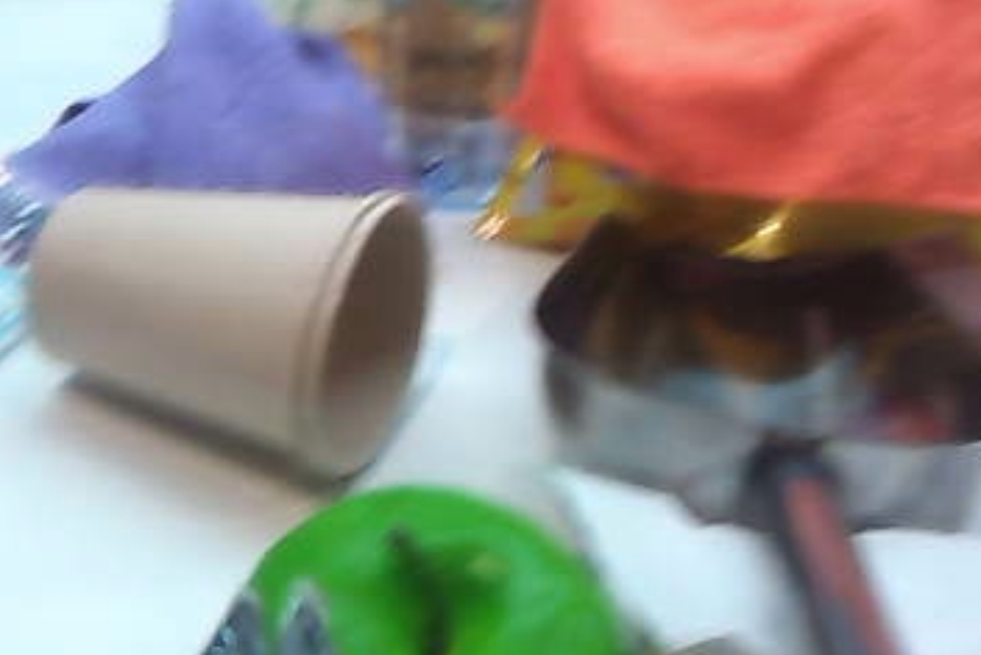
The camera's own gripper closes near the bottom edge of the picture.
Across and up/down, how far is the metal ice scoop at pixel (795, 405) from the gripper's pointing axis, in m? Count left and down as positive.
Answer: (-0.107, 0.117)
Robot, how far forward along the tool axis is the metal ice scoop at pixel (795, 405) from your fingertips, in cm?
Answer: 18.9
